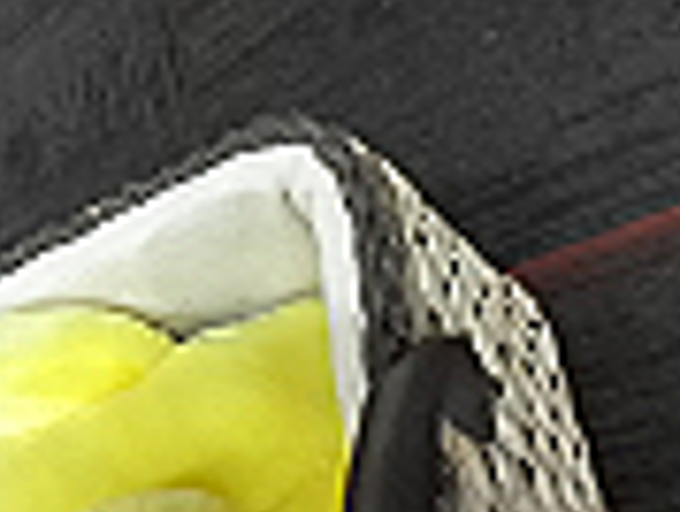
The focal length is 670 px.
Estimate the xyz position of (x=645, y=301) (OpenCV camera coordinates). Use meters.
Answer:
(0.144, 0.023, 0.344)

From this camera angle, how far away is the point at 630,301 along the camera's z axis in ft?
1.138

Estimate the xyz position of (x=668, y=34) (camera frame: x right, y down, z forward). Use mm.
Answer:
(160, -109, 367)

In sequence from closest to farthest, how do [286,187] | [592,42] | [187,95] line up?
[286,187] < [592,42] < [187,95]

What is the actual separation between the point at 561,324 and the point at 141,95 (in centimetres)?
36.7

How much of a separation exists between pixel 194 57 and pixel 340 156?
1.088ft

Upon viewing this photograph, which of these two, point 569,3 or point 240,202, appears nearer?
point 240,202

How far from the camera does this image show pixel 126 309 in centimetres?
28.9

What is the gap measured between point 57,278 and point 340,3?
0.919 ft

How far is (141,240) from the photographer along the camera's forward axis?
0.271m

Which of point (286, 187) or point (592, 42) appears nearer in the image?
point (286, 187)

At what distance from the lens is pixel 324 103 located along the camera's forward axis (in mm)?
452

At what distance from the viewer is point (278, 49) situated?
47.9 centimetres

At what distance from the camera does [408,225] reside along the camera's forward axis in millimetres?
227

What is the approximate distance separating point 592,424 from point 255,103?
0.297 meters

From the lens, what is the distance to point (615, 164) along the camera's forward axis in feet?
1.198

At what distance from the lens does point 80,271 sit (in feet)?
0.934

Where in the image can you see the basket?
(469, 332)
